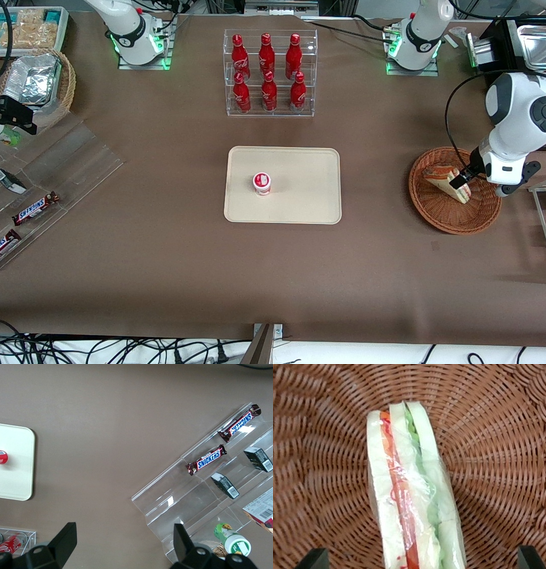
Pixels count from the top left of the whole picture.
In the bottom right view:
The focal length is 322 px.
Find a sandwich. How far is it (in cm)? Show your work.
Pixel: (414, 504)
Endpoints: (375, 511), (453, 496)
Apparent size = √((453 - 375)² + (511 - 496)²) = 79 px
Real size ≈ 5.1 cm
Depth = focal length × real size / apparent size = 322 × 5.1 / 79 = 20.8 cm
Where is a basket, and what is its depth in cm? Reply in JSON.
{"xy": [525, 388], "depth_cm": 27.6}
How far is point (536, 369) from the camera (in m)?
0.25
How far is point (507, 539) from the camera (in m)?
0.28
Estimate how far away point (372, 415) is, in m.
0.25
